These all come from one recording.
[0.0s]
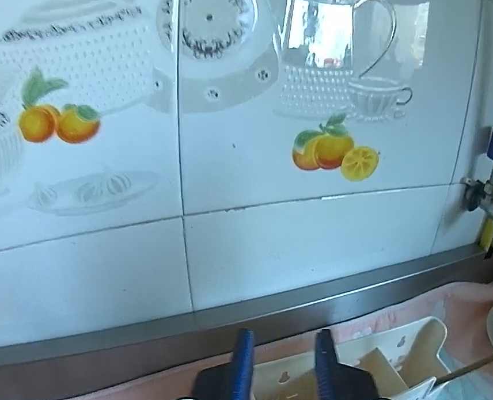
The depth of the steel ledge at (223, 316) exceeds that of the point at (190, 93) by 8.3 cm.
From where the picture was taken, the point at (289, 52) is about 27.1 cm away.
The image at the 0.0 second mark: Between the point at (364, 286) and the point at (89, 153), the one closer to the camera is the point at (89, 153).
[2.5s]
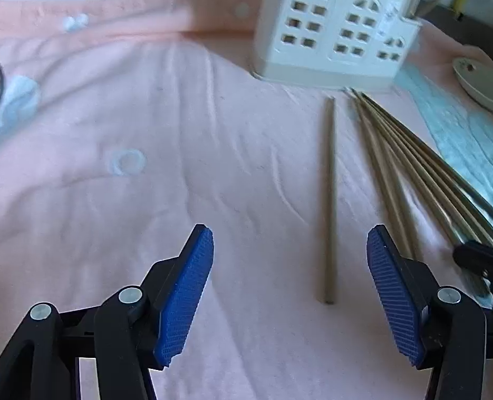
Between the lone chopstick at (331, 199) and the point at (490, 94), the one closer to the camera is the lone chopstick at (331, 199).
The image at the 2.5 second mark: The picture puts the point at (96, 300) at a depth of 16.3 cm.
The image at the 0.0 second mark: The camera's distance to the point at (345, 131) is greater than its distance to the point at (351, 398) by 24.2 cm.
